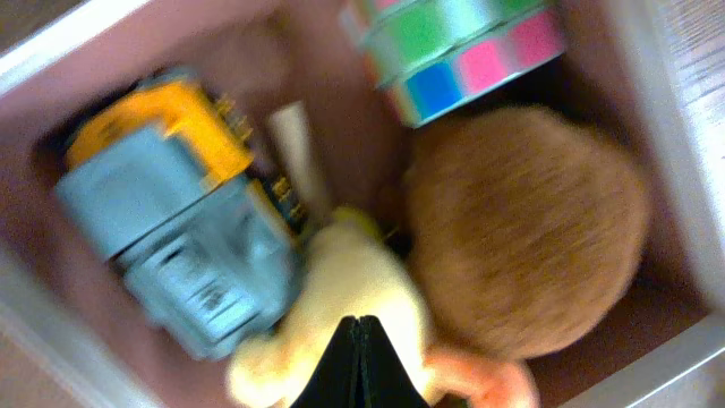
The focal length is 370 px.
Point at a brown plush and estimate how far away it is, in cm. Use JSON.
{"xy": [529, 204], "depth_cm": 11.8}
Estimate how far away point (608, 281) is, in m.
0.12
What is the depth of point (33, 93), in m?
0.10
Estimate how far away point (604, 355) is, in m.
0.15
